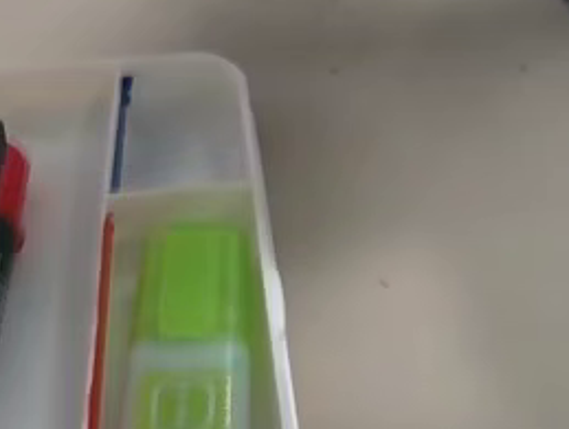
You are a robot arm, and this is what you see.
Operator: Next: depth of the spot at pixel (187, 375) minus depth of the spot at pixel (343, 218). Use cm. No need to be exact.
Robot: -6 cm
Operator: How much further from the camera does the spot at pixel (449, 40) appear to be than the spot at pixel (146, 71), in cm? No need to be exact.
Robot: 4 cm
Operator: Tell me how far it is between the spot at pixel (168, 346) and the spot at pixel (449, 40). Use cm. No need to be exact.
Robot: 16 cm
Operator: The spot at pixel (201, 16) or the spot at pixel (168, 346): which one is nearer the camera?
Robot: the spot at pixel (168, 346)
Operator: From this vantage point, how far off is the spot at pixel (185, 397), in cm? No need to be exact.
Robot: 17 cm
